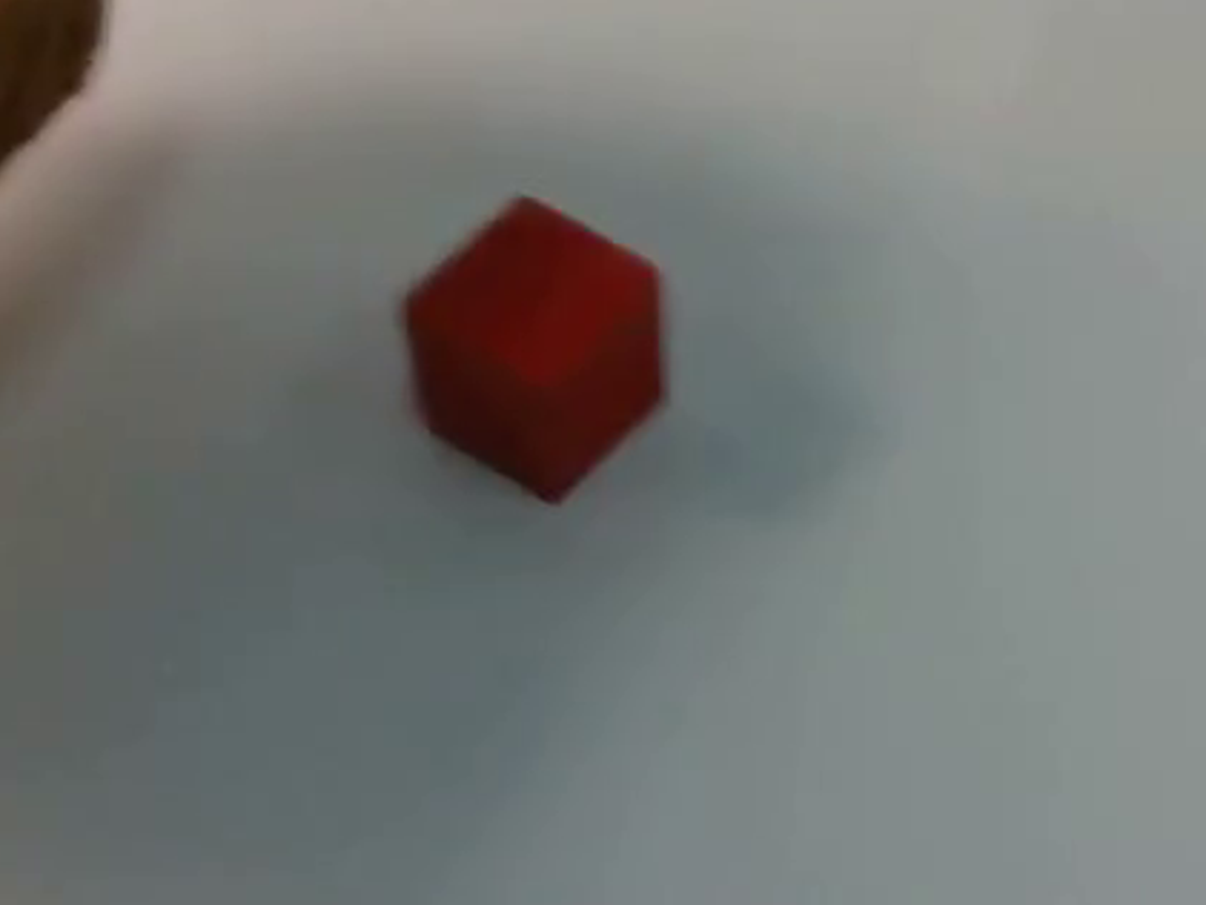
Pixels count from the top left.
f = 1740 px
The red cube is approximately 7 cm in width.
The red cube has a depth from the camera of 45 cm.
